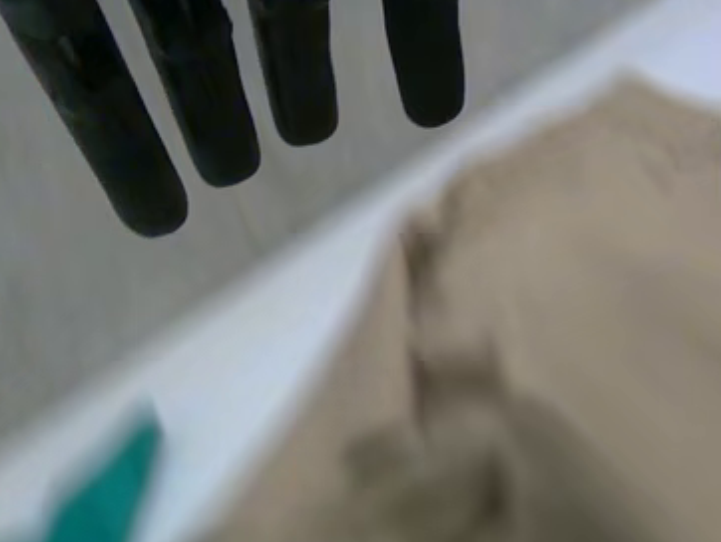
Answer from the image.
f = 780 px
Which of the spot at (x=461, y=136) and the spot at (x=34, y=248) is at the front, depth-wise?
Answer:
The spot at (x=34, y=248)
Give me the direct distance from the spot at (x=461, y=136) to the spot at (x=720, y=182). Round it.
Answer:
40 cm
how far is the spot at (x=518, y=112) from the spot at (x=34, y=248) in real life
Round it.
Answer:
46 cm
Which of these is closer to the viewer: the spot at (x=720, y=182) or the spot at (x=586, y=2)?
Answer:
The spot at (x=720, y=182)
